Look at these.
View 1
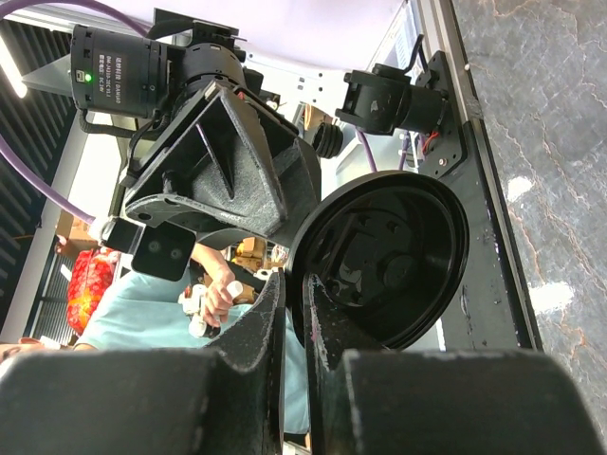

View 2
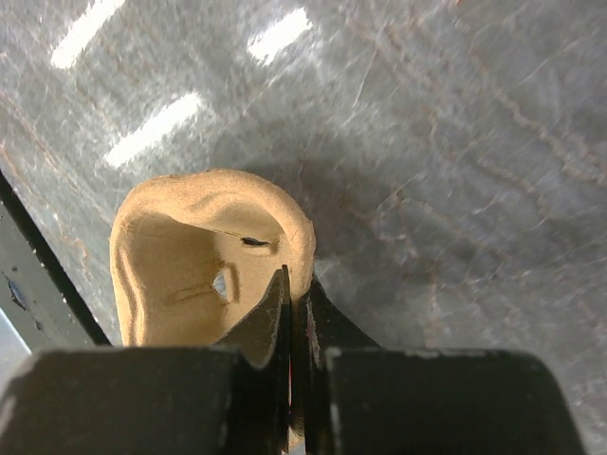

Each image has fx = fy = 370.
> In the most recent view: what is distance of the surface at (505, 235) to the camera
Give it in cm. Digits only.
12.5
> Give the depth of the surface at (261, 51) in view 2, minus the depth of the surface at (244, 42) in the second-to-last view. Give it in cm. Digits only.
-63.7
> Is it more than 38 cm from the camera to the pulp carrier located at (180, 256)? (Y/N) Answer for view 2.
N
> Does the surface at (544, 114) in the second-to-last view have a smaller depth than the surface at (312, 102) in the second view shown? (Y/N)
N
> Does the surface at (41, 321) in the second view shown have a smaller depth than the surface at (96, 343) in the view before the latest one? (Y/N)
Y
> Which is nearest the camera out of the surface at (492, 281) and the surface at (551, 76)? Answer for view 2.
surface at (551, 76)
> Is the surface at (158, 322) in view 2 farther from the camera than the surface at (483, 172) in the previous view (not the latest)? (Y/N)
N
